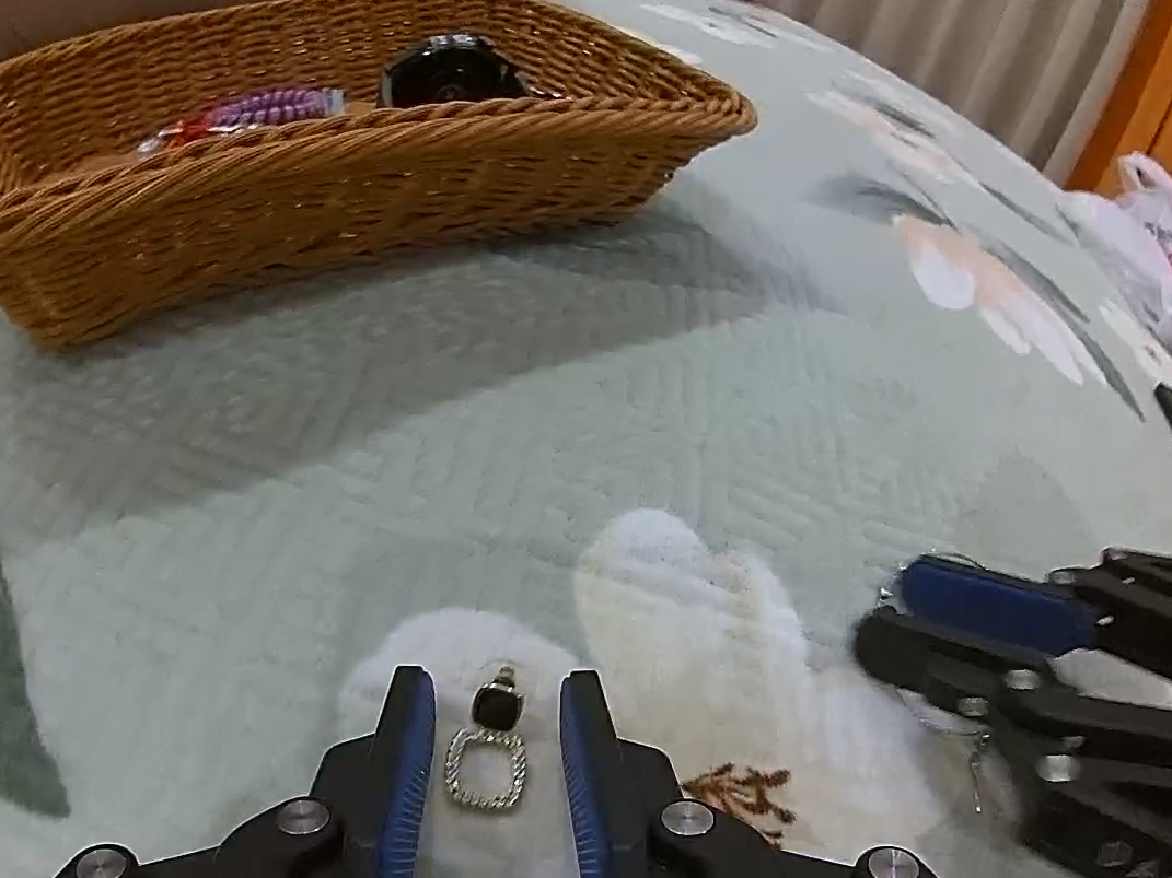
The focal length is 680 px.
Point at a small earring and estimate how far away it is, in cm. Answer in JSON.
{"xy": [495, 710], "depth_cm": 12.5}
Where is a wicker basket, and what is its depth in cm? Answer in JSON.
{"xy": [33, 201], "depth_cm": 11.0}
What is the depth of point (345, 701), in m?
0.12
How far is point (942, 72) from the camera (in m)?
1.25
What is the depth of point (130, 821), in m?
0.10
